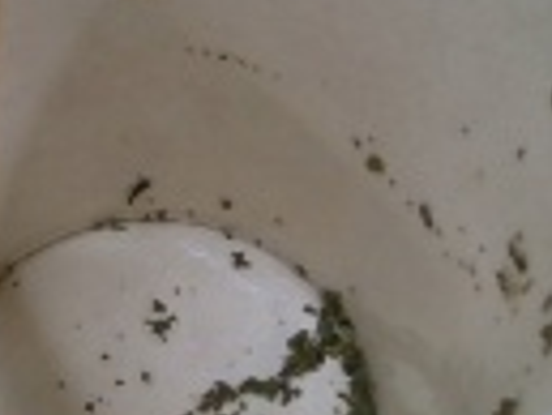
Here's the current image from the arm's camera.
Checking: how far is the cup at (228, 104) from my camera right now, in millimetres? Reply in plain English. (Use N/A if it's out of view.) From the lens, the cup at (228, 104) is about 142 millimetres away.
